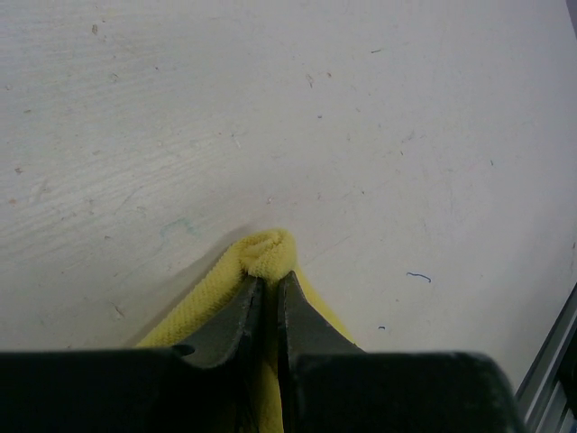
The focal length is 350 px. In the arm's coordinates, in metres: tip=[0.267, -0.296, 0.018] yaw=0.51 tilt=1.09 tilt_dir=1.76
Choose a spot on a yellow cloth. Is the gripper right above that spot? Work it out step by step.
Yellow cloth: pixel (265, 254)
Where the gripper would land: (262, 277)
Gap right in the picture ≈ -0.006 m
Gap up in the picture ≈ 0.009 m
Picture right, in the arm's axes = (cos(yaw), sin(yaw)) = (cos(0.51), sin(0.51)) = (0.873, 0.488)
Picture up, in the arm's axes = (-sin(yaw), cos(yaw)) = (-0.488, 0.873)
Move = gap right * picture right + gap up * picture up = -0.006 * (0.873, 0.488) + 0.009 * (-0.488, 0.873) = (-0.010, 0.005) m
New position = tip + move = (0.267, -0.296) + (-0.010, 0.005) = (0.257, -0.291) m
Distance to move = sqrt((-0.010)^2 + 0.005^2) = 0.011 m
Lined up (within 0.02 m)? 0.011 < 0.02, so yes
